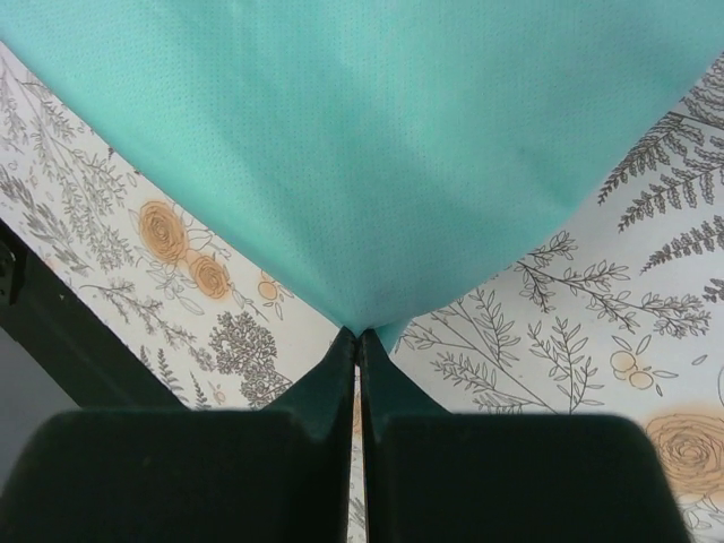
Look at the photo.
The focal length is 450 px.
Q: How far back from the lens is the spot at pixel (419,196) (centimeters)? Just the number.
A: 12.5
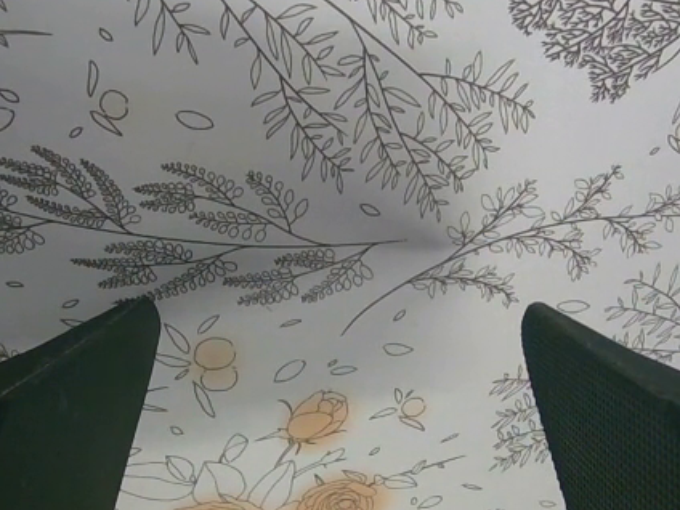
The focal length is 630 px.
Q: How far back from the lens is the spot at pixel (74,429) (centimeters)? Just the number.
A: 10.6
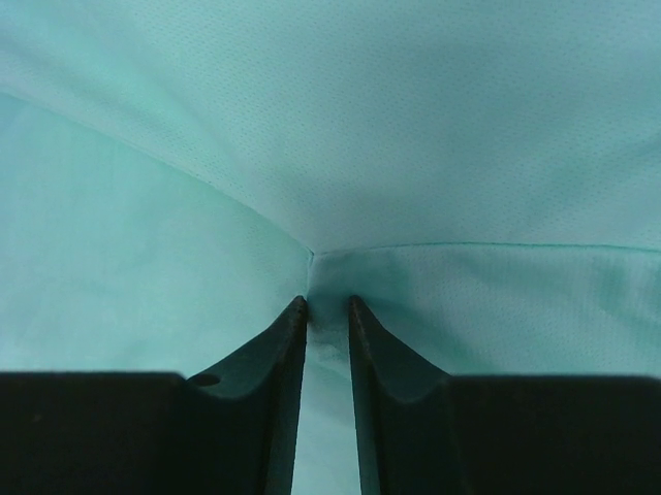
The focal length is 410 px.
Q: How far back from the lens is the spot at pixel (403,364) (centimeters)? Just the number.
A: 8.4
